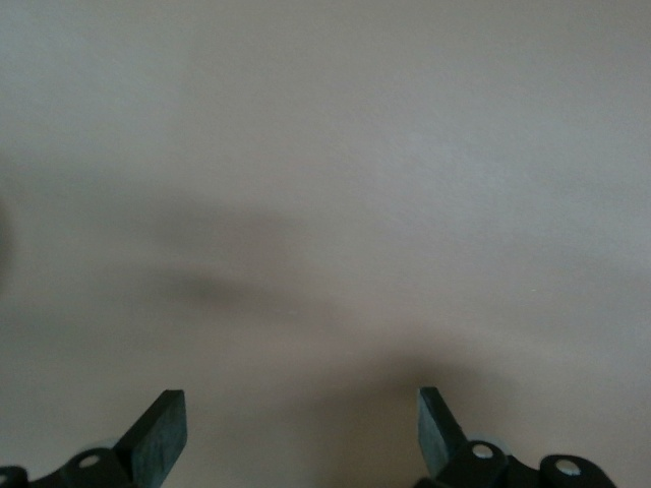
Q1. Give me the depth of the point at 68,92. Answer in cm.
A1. 31.6 centimeters

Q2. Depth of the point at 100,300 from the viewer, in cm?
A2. 34.5 centimeters

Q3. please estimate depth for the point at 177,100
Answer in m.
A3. 0.320 meters

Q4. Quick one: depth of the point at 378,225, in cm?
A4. 34.3 centimeters

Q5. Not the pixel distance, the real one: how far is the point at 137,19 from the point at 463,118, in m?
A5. 0.275 meters

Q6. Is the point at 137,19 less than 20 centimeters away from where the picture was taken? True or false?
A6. false

